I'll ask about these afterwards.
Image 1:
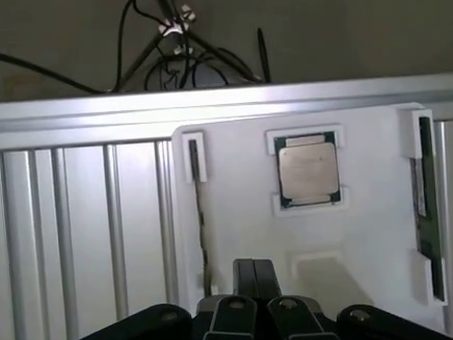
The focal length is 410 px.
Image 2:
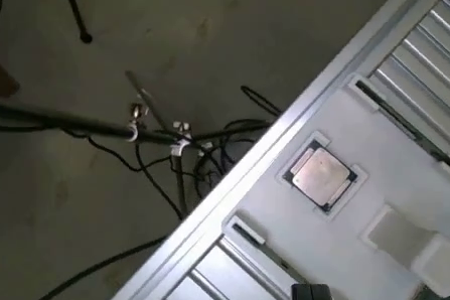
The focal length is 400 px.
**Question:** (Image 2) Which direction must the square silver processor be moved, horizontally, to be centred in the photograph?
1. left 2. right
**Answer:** 1. left

